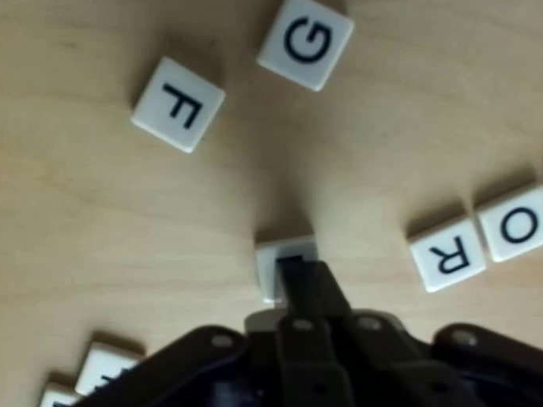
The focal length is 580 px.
[request] Distance of point <298, 57> relative to the white letter tile located at <267, 270>?
A. 2.5 inches
B. 4.9 inches
[reply] A
[request] Tell me how far into the scene the white letter tile located at <267, 270> sits, measured from the camera.
A. 13.2 inches
B. 3.5 inches
C. 6.8 inches
[reply] C
[request] Please determine whether point <298, 57> is closer to the camera than point <514, 194>.
A. No
B. Yes
[reply] B
